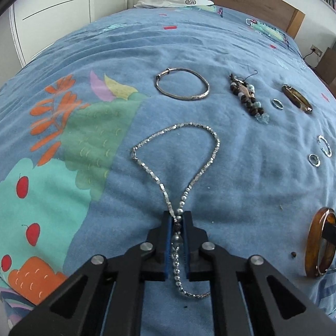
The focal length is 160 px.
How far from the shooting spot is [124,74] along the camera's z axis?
0.180m

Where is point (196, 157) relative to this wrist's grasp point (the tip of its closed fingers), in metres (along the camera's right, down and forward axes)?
(0.017, -0.049, 0.006)

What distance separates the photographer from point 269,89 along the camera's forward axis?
0.196 metres

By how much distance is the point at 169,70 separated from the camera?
0.189 metres

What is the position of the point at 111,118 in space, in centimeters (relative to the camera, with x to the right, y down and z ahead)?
(-5.7, -4.9, 14.6)

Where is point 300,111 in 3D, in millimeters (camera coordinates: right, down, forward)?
(217, -97, 183)

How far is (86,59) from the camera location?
19.9cm

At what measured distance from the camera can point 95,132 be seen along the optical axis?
139 millimetres

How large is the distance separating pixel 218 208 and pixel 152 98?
0.430ft

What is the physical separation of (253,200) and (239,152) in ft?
0.155

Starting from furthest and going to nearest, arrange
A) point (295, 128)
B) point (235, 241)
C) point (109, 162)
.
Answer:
point (295, 128)
point (109, 162)
point (235, 241)

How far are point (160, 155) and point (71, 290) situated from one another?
0.115m

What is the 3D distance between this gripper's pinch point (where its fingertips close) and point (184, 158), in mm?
49

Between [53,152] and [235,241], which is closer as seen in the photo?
[235,241]

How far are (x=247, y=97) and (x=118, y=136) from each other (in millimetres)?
160

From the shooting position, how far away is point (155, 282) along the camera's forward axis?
8.9cm

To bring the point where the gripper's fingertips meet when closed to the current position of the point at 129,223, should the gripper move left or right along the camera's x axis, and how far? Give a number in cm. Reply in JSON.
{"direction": "left", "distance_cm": 3.6}

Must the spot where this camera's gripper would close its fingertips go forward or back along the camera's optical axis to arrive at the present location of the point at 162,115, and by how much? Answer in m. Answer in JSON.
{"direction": "forward", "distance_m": 0.023}

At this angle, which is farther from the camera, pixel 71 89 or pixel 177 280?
pixel 71 89

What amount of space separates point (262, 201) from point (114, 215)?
0.409 ft

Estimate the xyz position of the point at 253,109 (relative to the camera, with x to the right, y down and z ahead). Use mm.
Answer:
(104, -73, 166)

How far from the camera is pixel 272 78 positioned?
0.219 meters

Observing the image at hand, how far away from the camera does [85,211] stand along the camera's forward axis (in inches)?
4.24

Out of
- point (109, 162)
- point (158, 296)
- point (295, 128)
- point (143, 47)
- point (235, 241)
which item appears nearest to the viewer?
point (158, 296)

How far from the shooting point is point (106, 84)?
17.0 cm

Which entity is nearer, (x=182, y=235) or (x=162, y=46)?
(x=182, y=235)

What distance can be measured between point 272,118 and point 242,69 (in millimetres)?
113
